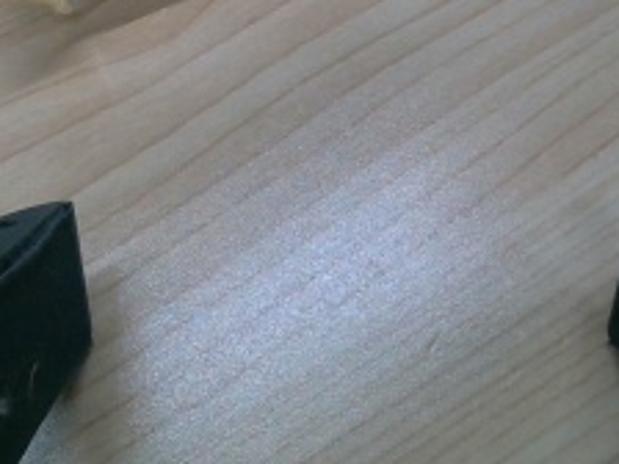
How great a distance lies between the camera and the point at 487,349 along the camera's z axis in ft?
0.316

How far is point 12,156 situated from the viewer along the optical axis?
0.110m

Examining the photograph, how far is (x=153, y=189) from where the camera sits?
0.351 feet

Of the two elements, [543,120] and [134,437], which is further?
[543,120]

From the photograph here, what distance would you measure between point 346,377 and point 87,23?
8.9 centimetres

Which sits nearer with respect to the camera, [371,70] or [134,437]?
[134,437]

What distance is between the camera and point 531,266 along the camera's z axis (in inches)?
4.03

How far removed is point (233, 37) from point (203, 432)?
7.7 cm

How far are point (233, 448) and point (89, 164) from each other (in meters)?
0.057

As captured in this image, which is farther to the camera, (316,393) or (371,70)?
(371,70)

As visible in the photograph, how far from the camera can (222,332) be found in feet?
0.317

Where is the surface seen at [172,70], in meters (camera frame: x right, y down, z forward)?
(-0.027, -0.032, 0.118)

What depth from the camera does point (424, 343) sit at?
0.096m

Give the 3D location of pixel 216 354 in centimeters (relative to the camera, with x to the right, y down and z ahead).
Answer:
(-1.5, 2.0, 9.5)

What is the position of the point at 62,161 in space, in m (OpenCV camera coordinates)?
(-0.045, -0.013, 0.109)

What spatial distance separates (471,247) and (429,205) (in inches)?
0.41

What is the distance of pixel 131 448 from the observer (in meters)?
0.089

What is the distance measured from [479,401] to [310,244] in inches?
1.47

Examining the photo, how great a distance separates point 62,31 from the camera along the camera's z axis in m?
0.122

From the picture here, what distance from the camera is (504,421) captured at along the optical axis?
0.092 m
